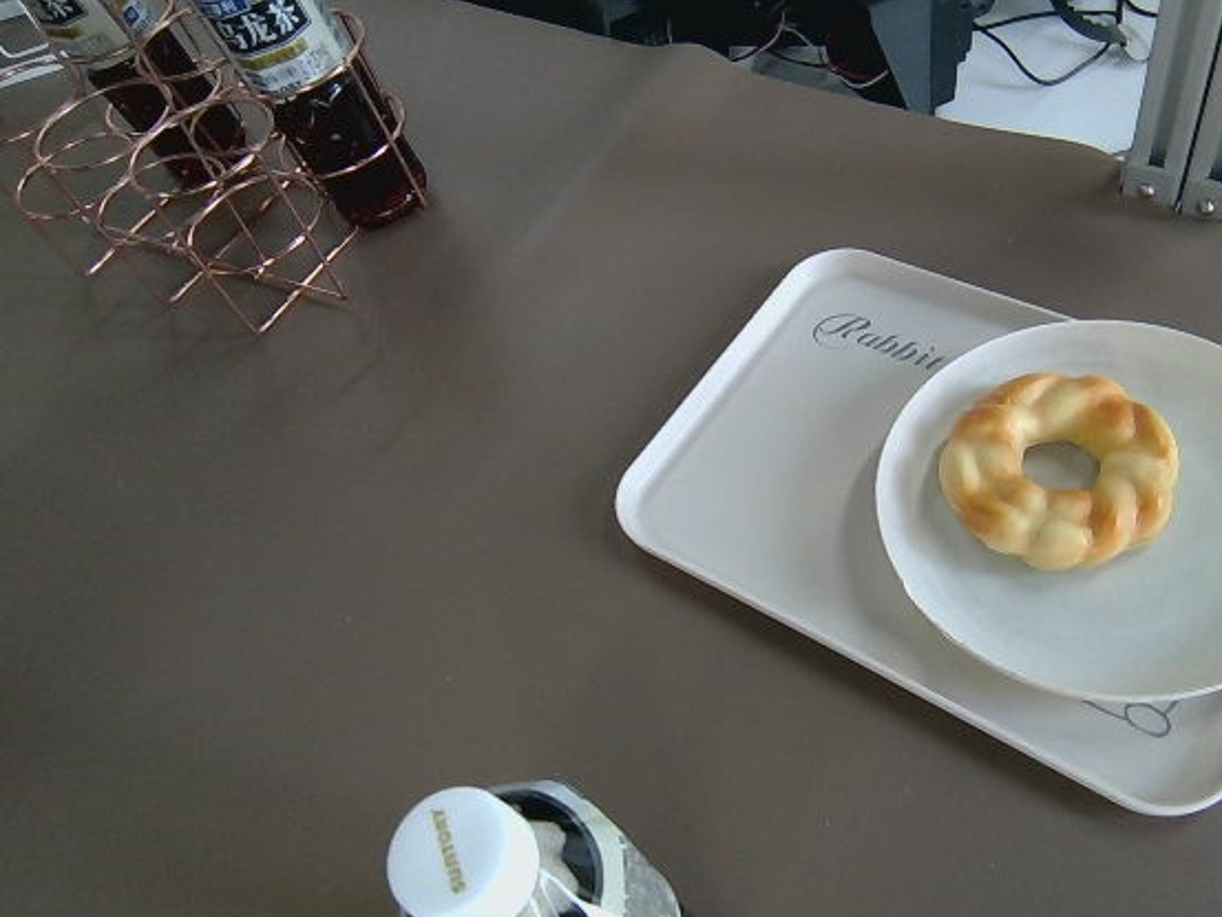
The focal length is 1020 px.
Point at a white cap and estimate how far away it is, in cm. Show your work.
Location: (465, 856)
Edge pixels: (401, 822), (526, 905)
Apparent size = √((526 - 401)² + (905 - 822)²) = 150 px
Actual size ≈ 3.4 cm
Distance from the camera = focal length × actual size / apparent size = 1020 × 3.4 / 150 = 23.1 cm
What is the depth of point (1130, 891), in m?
0.393
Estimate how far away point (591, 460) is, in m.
0.554
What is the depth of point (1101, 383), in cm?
48.4
